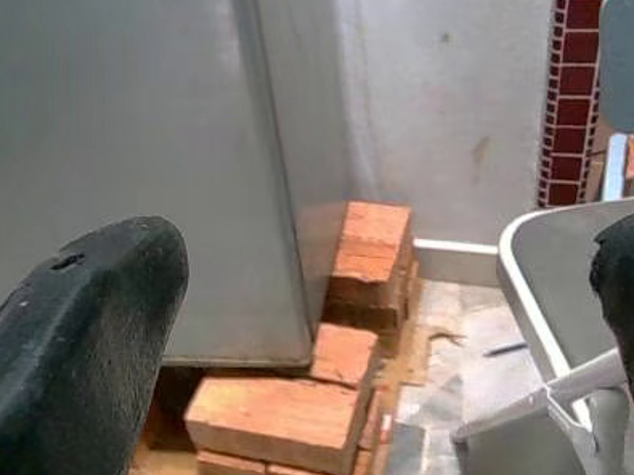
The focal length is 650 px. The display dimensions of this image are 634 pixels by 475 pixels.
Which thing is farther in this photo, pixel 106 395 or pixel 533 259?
pixel 533 259

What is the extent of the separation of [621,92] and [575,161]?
0.275 m

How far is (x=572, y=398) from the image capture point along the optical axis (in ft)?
1.473

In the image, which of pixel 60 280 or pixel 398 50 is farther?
pixel 398 50

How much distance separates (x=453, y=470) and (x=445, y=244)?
1.291 ft

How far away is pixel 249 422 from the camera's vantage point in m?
0.803

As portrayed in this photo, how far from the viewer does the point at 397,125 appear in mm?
1029

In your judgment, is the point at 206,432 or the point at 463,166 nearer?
the point at 206,432

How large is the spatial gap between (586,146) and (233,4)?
63.1cm

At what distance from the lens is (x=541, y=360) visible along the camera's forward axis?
1.900 feet

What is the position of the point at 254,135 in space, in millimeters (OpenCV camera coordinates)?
(-59, -97, 612)

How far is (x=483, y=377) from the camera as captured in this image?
1027 millimetres

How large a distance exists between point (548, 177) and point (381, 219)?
26.8 centimetres

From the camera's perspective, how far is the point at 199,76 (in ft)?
1.908

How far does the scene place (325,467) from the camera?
79.1 centimetres

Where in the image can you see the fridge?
(69,71)

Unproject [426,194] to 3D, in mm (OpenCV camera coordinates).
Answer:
(186, -74, 1103)

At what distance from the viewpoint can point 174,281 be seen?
0.335ft
